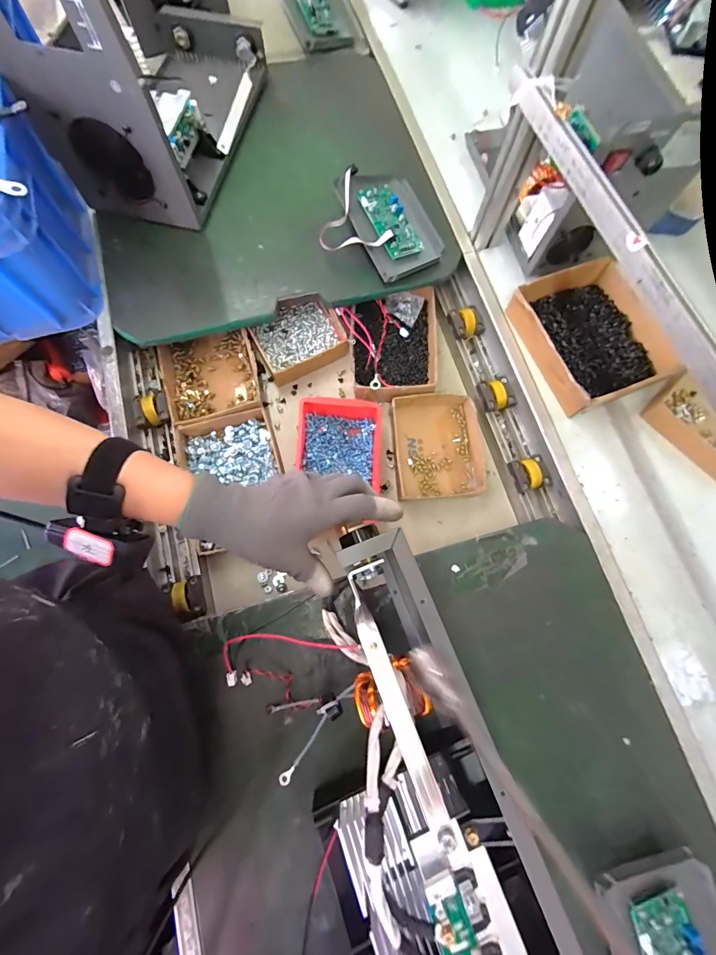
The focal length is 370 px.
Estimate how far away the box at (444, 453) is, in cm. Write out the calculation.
Opposite edges: (439, 392), (439, 498)
Actual size ~ 18.1 cm
Size in pixels = 498 - 392 = 106 px
Distance = focal length * actual size / size in pixels = 370 * 18.1 / 106 = 63.2 cm
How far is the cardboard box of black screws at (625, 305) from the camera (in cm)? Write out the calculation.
Opposite edges: (553, 272), (627, 394)
Actual size ~ 22.9 cm
Size in pixels = sqrt((627 - 553)**2 + (394 - 272)**2) = 143 px
Distance = focal length * actual size / size in pixels = 370 * 22.9 / 143 = 59.3 cm
